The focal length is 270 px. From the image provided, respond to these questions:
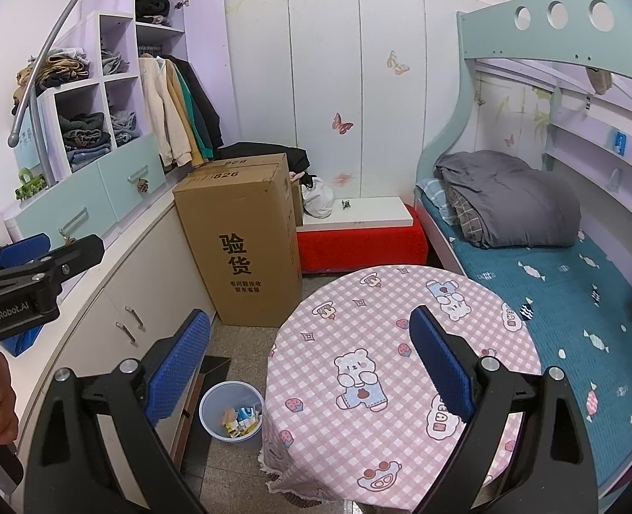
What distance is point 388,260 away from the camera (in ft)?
5.155

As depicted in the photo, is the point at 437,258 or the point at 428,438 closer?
the point at 428,438

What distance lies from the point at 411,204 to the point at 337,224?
2.021ft

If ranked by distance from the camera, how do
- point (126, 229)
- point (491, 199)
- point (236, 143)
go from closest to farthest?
point (126, 229) → point (491, 199) → point (236, 143)

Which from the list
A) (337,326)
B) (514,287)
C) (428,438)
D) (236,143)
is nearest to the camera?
(428,438)

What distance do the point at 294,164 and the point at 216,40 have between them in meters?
0.884

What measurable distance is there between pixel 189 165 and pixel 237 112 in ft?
1.511

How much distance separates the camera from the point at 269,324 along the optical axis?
1413 millimetres

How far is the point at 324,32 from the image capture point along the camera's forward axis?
42.90 inches

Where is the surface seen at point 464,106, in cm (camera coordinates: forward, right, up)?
(127.6, 93.3, 90.7)

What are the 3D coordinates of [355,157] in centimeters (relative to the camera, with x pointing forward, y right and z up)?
(156.4, 24.8, 60.9)

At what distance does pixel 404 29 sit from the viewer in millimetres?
1042

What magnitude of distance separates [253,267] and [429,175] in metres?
1.237

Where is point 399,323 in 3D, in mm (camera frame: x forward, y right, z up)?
(536, 177, -143)

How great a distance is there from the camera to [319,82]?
128.2 cm

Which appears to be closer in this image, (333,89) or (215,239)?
(215,239)

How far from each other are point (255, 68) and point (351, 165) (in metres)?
0.844

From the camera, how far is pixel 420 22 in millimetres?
999

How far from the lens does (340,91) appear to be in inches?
51.76

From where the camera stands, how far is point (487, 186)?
3.744 feet

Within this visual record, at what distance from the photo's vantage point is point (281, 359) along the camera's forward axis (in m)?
0.488

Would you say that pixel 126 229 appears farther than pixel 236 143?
No

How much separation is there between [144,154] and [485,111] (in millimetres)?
1941
